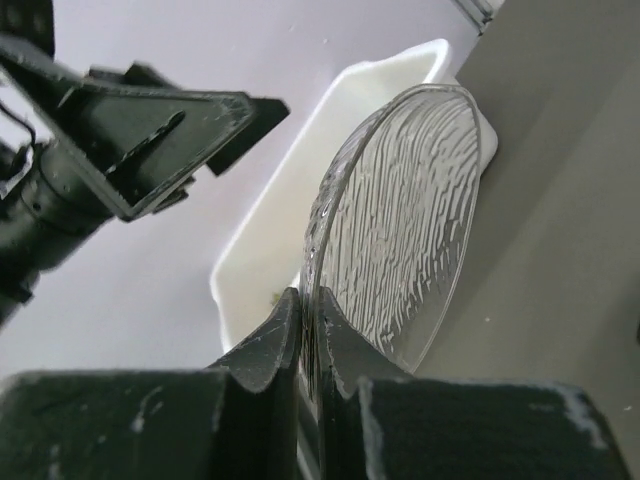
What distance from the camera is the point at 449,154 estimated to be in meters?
0.187

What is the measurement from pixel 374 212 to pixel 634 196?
277 mm

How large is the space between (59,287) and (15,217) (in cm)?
43.1

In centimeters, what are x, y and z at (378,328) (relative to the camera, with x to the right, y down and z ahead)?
(2.8, 4.1, 18.9)

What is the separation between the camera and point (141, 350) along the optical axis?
0.683 meters

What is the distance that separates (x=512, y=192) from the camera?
42.5cm

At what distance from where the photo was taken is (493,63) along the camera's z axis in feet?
1.888

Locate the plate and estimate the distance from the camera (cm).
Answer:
[400,230], 18.6 cm

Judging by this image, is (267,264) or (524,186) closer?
(524,186)

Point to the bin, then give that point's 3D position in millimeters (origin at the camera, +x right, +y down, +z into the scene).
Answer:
(279, 230), at (-69, -22, 675)

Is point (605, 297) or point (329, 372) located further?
point (605, 297)

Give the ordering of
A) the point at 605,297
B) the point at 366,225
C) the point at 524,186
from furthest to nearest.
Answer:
1. the point at 524,186
2. the point at 605,297
3. the point at 366,225

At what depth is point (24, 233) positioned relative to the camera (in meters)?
0.252

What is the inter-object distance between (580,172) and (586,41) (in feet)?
0.627

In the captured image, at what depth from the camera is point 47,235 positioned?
0.255 metres

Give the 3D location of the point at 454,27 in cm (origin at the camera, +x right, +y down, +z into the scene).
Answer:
(24.3, -38.9, 69.9)

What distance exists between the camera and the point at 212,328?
714mm

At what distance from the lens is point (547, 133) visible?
0.424 metres

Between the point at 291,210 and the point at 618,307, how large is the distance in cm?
48.2
